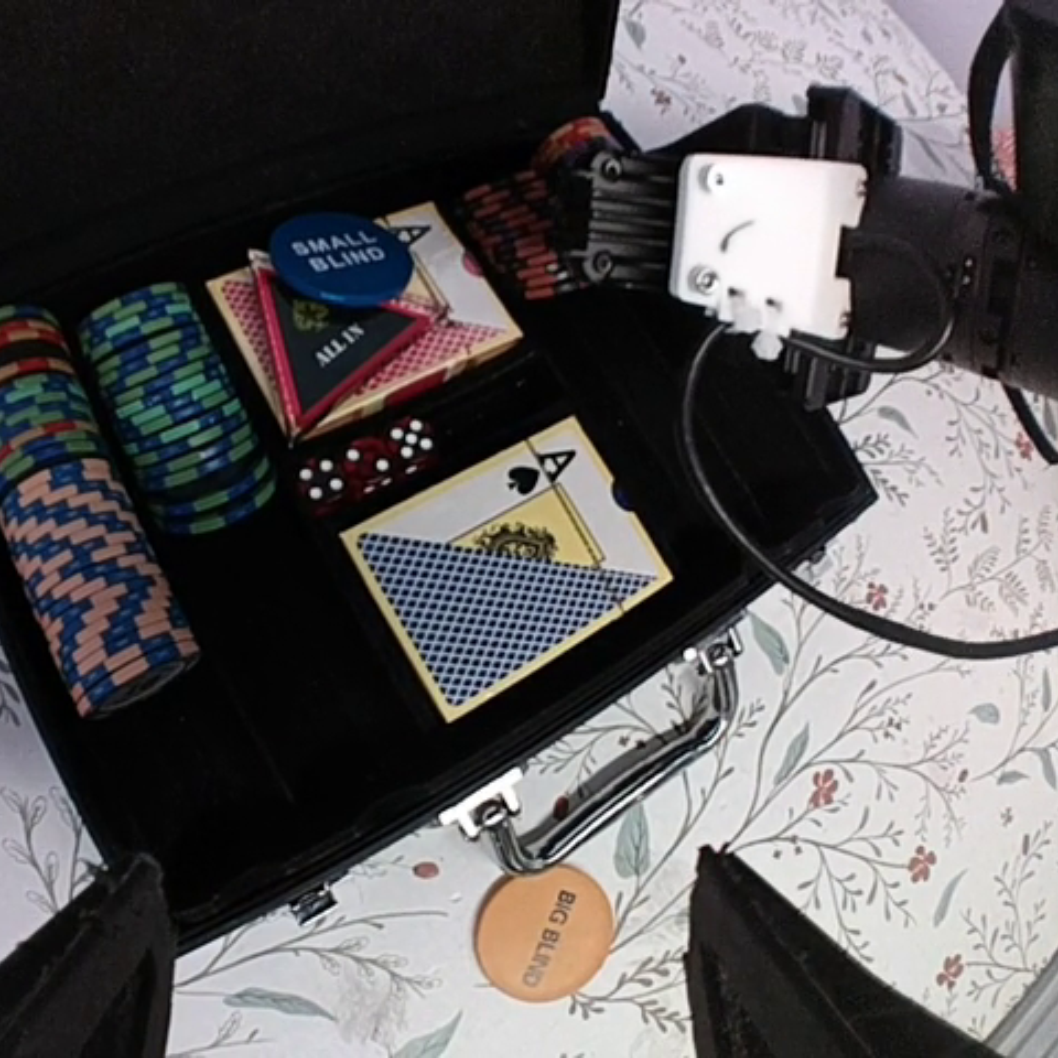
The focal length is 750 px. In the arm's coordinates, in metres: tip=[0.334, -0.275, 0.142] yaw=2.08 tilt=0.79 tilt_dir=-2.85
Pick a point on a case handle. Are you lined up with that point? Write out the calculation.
Case handle: at (486, 816)
Going straight down, the gripper lands at: (350, 831)
Offset right in the image: about 0.041 m
Offset up in the image: about 0.002 m
Image right, in the arm's axes = (cos(yaw), sin(yaw)) = (cos(2.08), sin(2.08)) = (-0.487, 0.873)
Image up, in the arm's axes = (-sin(yaw), cos(yaw)) = (-0.873, -0.487)
Move = offset right * image right + offset up * image up = 0.041 * (-0.487, 0.873) + 0.002 * (-0.873, -0.487) = (-0.022, 0.035) m
Target = tip + move = (0.334, -0.275) + (-0.022, 0.035) = (0.312, -0.240) m
Length of the move = sqrt((-0.022)^2 + 0.035^2) = 0.041 m
Lined up (within 0.02 m)? 0.041 >= 0.02, so no
